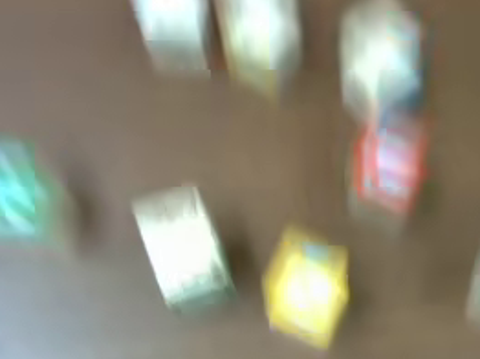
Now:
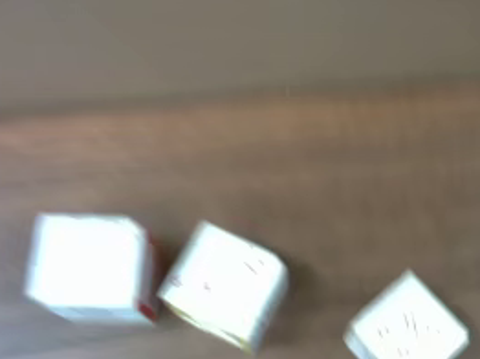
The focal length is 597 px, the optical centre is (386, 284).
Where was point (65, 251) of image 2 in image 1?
out of view
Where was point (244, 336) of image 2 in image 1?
[275, 53]
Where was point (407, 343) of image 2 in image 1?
[386, 66]
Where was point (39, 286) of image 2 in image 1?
[142, 9]
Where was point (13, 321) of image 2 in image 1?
[118, 50]
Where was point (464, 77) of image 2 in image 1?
out of view
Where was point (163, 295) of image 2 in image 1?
[223, 22]
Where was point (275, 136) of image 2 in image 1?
out of view
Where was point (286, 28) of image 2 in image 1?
out of view
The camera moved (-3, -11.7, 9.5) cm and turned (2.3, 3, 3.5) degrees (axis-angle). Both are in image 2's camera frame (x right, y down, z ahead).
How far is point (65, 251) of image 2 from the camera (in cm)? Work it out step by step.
Match in image 1: out of view, so can't triangulate
Depth: about 19.7 cm
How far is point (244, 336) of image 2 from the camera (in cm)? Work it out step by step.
Match in image 1: (275, 53)
Lens distortion: small
Without the rotation = (275, 53) rotated by (-2.3, -3, -3.5) degrees = (231, 86)
Parallax in y = 86 - 336 = -250 px
Pixels from centre = 86 - 284 = -198 px
Depth = (focal length * move down - pixels from centre * move ahead) / parallax = (597 * (-11.7) - (-198) * 9.5) / (-250) = (-6984.9 - (-1881)) / (-250) = -5103.9 / (-250) = 20.4 cm
